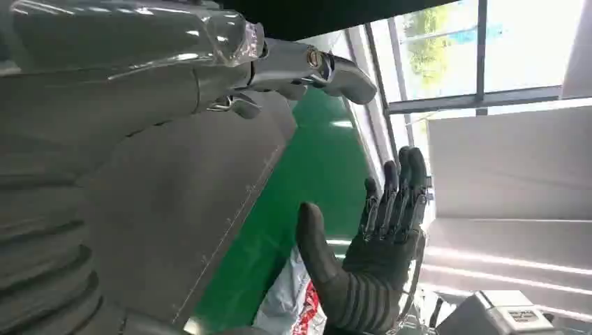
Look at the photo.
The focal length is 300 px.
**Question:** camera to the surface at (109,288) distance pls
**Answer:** 22.5 cm

